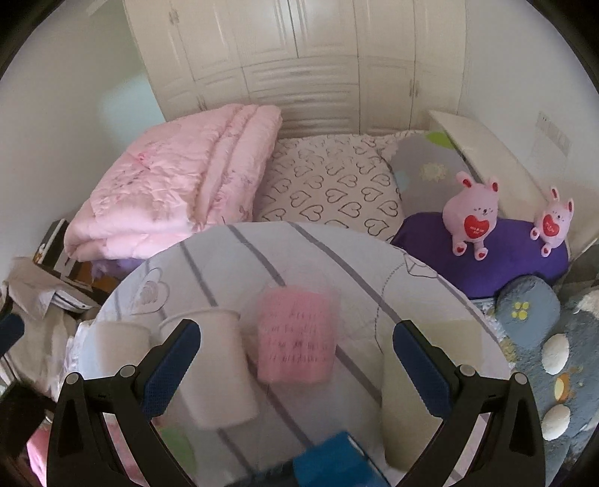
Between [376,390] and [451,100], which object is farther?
[451,100]

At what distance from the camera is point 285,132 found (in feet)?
5.266

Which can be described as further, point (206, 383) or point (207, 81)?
point (207, 81)

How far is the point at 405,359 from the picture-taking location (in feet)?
0.289

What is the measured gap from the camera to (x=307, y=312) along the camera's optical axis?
0.503ft

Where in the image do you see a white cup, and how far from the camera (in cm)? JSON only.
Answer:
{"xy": [213, 367], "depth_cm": 13.8}

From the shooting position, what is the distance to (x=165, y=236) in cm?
64.6

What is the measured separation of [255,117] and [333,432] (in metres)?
1.255

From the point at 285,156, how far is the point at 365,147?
42.2 centimetres

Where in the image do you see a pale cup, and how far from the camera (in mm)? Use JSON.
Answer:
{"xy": [408, 405], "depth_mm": 107}

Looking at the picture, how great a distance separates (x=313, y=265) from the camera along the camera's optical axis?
0.236m

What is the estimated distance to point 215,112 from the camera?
1.031 metres

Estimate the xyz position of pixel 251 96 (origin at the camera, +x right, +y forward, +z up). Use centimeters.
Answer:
(-31.8, 136.4, 116.8)

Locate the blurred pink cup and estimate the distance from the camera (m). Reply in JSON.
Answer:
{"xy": [296, 337], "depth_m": 0.145}

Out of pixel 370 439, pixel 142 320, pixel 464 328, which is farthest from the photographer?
pixel 142 320

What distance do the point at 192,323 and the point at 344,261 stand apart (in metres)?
0.169

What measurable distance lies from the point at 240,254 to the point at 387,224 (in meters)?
0.671

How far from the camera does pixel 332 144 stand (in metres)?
1.139

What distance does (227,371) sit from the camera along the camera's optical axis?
0.142 meters

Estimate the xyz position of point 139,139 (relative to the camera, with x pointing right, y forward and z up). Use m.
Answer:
(-0.966, 1.054, 0.730)
